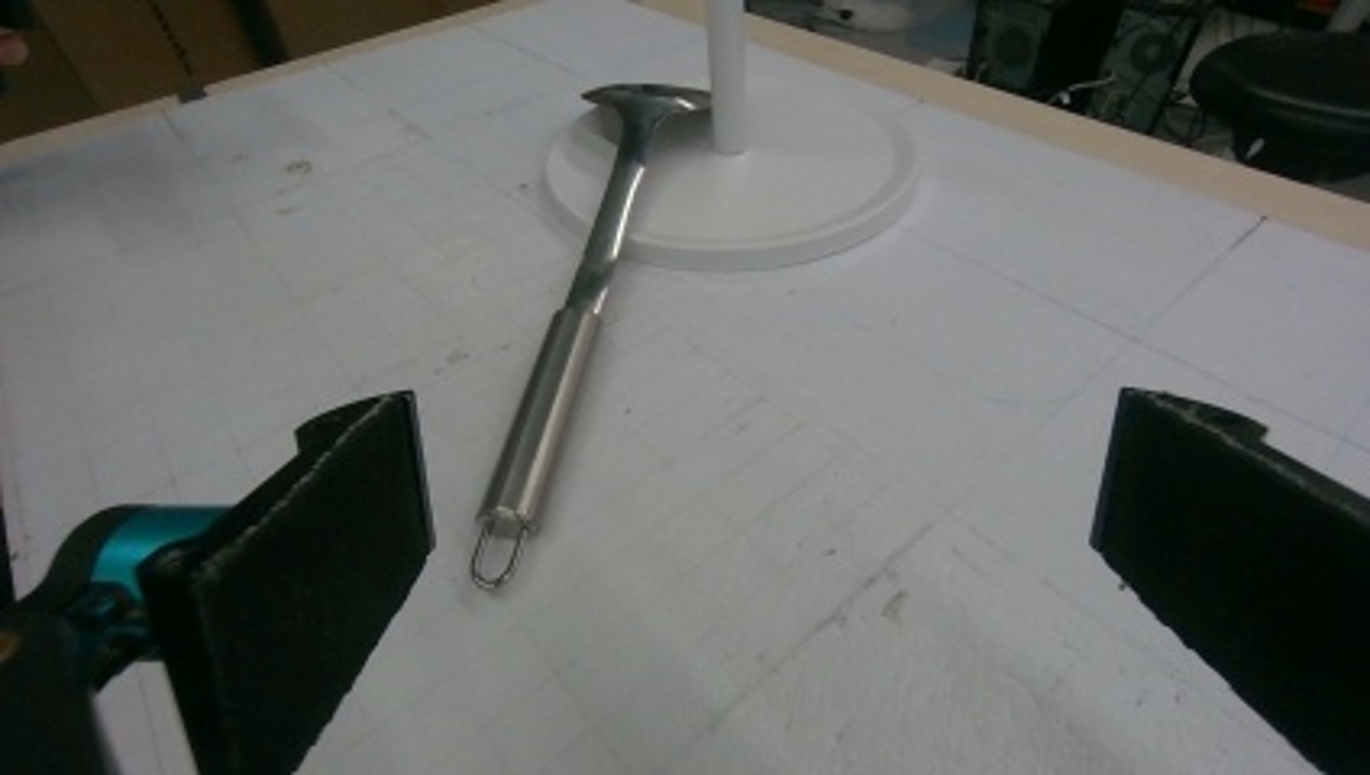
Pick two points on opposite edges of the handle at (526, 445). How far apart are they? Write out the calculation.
Physical size ≈ 1.9 cm
Edge pixels: (505, 439), (555, 454)
Size in pixels = √((555 − 505)² + (454 − 439)²) = 52 px
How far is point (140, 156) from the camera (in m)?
0.467
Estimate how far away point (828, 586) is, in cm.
21.4
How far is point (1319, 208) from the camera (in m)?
0.344
